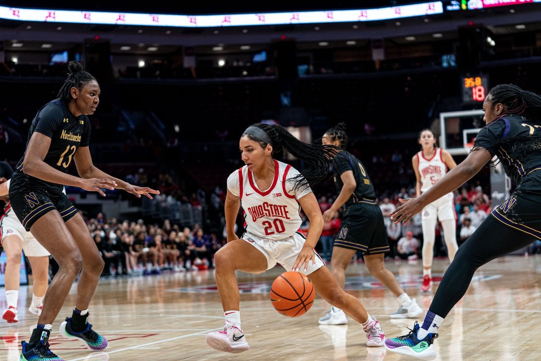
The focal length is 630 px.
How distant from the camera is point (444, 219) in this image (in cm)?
995

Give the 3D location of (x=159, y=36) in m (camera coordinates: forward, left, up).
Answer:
(35.28, 6.19, 8.02)

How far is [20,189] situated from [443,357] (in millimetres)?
3504

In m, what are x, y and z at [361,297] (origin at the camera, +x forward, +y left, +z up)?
(9.05, -1.29, -1.67)

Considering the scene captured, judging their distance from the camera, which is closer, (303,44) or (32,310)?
(32,310)

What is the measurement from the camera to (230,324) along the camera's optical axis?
4648mm

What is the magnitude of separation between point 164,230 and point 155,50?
2060 cm

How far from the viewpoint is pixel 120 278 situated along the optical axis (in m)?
16.3

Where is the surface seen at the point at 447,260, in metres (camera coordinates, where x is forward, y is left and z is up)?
(18.16, -5.08, -2.28)

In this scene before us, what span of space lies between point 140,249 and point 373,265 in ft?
39.7

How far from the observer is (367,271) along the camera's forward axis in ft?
47.6

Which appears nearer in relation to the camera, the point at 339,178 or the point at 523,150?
the point at 523,150

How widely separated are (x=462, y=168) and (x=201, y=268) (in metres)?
15.7

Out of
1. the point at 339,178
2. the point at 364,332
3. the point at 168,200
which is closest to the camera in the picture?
the point at 364,332

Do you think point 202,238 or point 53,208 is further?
point 202,238

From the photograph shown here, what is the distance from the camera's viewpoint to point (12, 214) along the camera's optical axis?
820cm

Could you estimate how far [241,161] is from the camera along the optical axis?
31.6 metres

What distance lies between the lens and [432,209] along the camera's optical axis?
10016 millimetres

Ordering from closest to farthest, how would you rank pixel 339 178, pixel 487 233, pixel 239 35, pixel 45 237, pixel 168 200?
pixel 487 233 < pixel 45 237 < pixel 339 178 < pixel 168 200 < pixel 239 35

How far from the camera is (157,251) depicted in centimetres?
1858

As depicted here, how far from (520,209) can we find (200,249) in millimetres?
15870

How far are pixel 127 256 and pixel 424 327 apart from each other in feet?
47.9

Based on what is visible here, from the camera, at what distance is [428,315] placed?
4.27 metres
